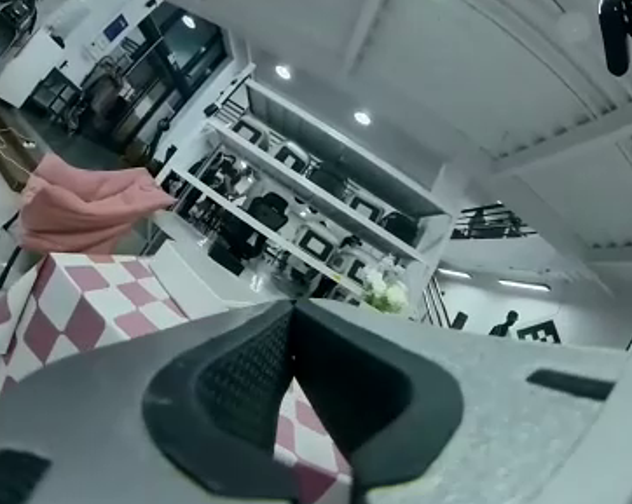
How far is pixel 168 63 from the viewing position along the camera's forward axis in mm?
4465

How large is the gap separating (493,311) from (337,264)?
17.642 feet

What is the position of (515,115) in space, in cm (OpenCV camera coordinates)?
(184.3, -107.7, 187.5)

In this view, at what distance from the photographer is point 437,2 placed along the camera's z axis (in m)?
1.245

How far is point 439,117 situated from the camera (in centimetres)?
247.4

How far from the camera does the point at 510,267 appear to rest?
17.810 feet

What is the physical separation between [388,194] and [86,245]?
230.2cm

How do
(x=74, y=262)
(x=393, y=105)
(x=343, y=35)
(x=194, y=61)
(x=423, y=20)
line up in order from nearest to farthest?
(x=74, y=262) < (x=423, y=20) < (x=343, y=35) < (x=393, y=105) < (x=194, y=61)

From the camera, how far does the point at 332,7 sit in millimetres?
1684

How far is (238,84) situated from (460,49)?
1804mm

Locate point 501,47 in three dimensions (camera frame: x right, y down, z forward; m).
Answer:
(1.426, -1.351, 1.339)

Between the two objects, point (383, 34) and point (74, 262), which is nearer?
point (74, 262)

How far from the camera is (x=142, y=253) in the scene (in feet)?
7.008

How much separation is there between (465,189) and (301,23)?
8.086ft

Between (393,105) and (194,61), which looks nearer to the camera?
(393,105)

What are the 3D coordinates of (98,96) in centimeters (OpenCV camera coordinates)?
(-402.5, -260.7, 329.0)

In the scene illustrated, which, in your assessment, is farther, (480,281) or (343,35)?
(480,281)

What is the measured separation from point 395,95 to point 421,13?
1.046m

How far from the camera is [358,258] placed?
2035 millimetres

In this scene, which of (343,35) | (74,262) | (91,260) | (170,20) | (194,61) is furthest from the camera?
(194,61)

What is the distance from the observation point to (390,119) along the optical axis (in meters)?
2.502

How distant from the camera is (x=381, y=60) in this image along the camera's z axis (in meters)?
2.081

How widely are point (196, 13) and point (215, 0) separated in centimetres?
31.0
